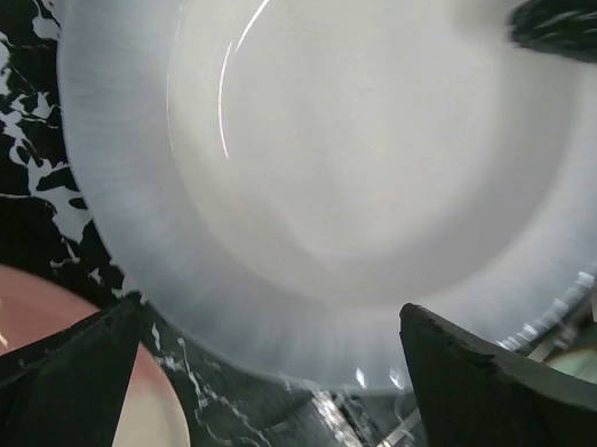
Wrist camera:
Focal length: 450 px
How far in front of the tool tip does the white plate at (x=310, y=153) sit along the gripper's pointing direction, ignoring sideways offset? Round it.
Around 6 cm
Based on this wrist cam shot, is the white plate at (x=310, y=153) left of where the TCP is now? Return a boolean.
False
